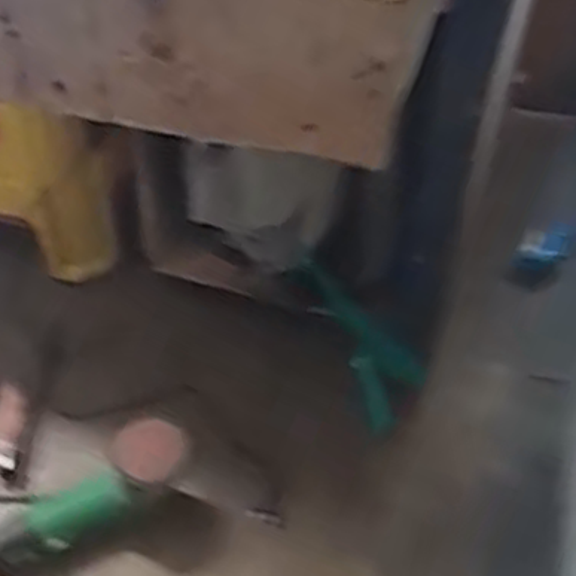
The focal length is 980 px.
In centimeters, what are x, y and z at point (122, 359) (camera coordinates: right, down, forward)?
(-22.8, 9.9, 132.6)

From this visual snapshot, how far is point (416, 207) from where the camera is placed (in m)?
1.133

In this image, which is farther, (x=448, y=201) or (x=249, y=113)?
(x=448, y=201)

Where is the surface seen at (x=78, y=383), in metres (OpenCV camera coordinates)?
(-0.292, 0.133, 1.333)

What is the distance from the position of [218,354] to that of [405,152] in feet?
1.253

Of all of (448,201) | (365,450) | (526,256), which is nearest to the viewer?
(448,201)

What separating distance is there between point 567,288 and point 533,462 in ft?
0.740

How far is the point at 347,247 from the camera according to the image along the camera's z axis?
3.940ft

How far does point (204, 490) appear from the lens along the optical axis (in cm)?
117.7

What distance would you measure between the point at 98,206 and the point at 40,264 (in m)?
0.157

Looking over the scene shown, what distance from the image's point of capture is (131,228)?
1.311 metres

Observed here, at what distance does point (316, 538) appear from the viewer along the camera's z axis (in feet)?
3.769

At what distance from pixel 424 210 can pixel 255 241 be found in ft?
0.677

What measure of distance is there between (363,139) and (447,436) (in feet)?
1.924

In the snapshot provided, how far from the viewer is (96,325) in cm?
135.6

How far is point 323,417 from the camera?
1256 mm

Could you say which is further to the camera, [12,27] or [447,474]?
[447,474]

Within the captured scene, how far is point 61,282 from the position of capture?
1.377m

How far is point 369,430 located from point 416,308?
16.6cm

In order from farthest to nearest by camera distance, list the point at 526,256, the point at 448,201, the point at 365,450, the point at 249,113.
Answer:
the point at 526,256 > the point at 365,450 > the point at 448,201 > the point at 249,113

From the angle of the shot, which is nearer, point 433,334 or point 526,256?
point 433,334

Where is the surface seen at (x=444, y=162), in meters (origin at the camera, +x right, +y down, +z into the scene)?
(0.163, -0.132, 1.073)

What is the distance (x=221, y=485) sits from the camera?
1180 mm
